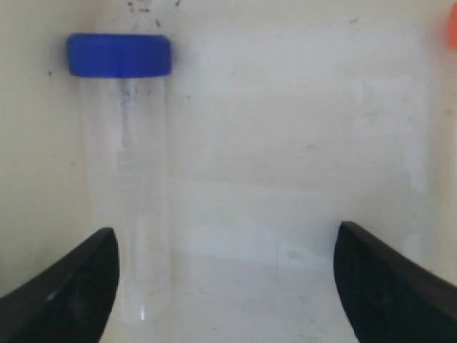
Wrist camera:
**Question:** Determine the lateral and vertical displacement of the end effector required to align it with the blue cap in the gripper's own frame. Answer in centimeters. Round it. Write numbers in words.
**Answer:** Left: three centimetres, up: six centimetres.

